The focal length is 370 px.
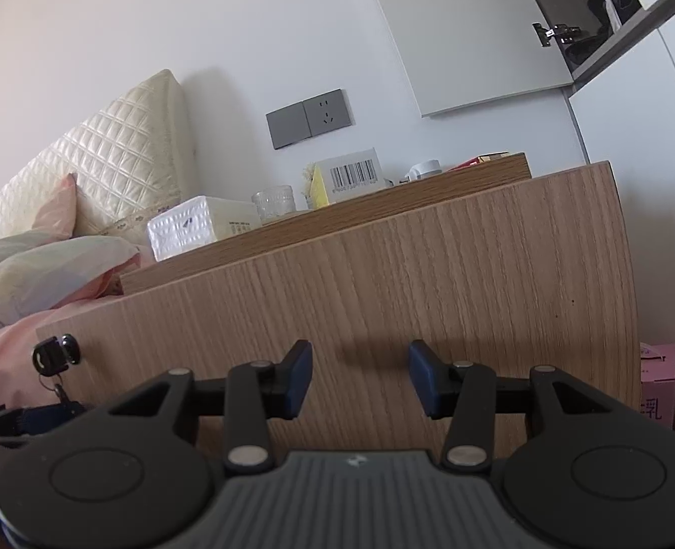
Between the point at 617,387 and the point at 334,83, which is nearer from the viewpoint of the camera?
the point at 617,387

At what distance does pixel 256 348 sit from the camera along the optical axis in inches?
6.36

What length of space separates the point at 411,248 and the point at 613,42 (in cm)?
61.8

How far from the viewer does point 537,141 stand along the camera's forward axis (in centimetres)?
66.0

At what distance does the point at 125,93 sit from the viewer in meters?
0.72

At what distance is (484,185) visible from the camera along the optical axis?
27.3 centimetres

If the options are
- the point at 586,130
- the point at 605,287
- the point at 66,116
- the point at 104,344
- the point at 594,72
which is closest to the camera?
the point at 605,287

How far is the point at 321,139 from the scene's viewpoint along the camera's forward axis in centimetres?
74.9

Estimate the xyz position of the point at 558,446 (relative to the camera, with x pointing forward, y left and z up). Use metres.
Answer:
(0.055, -0.040, -0.032)

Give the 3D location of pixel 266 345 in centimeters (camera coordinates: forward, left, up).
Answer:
(16.0, 3.1, -3.1)

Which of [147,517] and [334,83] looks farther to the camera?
[334,83]

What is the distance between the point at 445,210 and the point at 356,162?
0.18 meters

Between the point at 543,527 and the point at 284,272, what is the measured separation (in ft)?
0.43

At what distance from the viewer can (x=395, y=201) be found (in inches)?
11.29

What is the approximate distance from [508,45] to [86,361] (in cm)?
85.6

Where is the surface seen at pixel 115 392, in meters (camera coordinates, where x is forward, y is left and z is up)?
(0.189, 0.135, -0.072)

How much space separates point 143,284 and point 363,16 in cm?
72.8

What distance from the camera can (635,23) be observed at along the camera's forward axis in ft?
1.04

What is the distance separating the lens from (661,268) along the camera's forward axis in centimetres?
46.0

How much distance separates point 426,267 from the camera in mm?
143

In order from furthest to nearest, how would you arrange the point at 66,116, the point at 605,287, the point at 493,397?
1. the point at 66,116
2. the point at 605,287
3. the point at 493,397

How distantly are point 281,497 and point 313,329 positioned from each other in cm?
10.4

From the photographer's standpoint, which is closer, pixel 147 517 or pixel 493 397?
pixel 147 517
